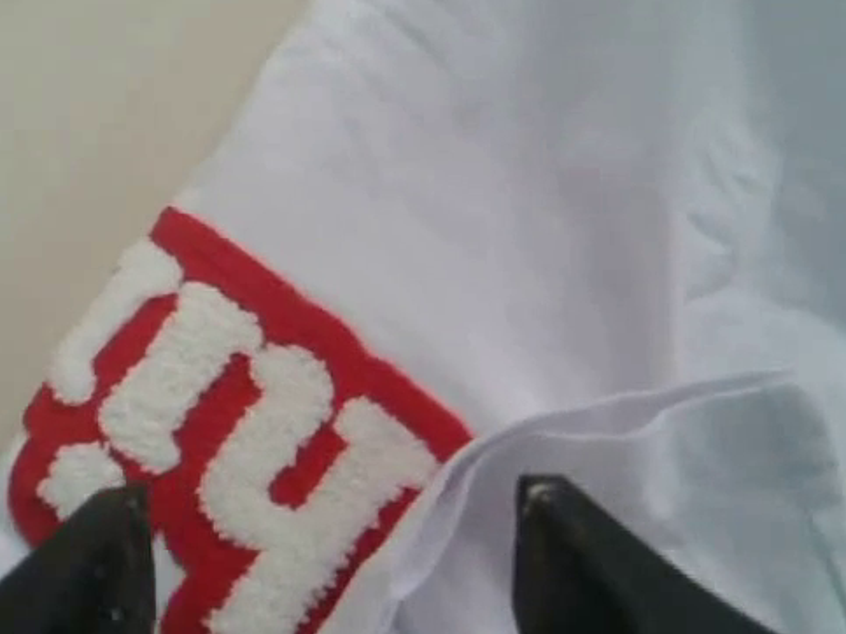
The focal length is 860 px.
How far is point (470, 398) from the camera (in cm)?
21.1
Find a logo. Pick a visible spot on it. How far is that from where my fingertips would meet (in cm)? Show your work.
Where the fingertips would meet: pixel (331, 544), depth ≈ 12.0 cm
Logo: pixel (204, 380), depth ≈ 20.1 cm
Forward = object depth - fingertip depth = 20.1 - 12.0 = 8.1 cm
Right of the fingertips ≈ -2.9 cm
Down from the fingertips ≈ -1.6 cm
Distance = sqrt(forward^2 + right^2 + down^2) = sqrt(8.1^2 + (-2.9)^2 + (-1.6)^2) = 8.8 cm
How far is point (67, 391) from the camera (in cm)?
20.5
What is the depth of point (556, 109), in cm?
23.1
